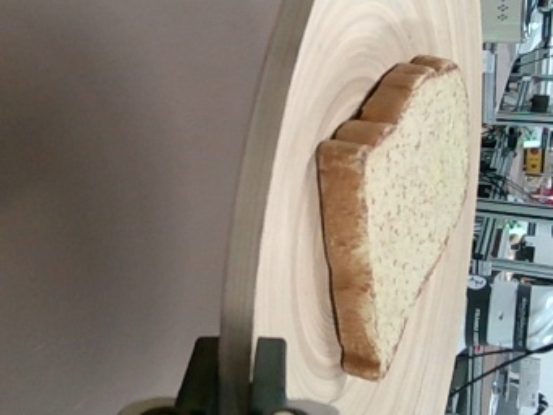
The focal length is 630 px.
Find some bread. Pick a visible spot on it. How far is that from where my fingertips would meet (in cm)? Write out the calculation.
Where the fingertips would meet: at (238, 398), depth: about 16.4 cm
Bread: at (393, 162), depth: about 23.7 cm
Forward = object depth - fingertip depth = 23.7 - 16.4 = 7.3 cm
Right of the fingertips: about 5.4 cm
Down from the fingertips: about -6.2 cm
Straight-line distance = sqrt(forward^2 + right^2 + down^2) = sqrt(7.3^2 + 5.4^2 + (-6.2)^2) = 11.0 cm
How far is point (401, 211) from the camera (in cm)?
25.2
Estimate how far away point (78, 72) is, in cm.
33.0
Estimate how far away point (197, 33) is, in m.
0.43
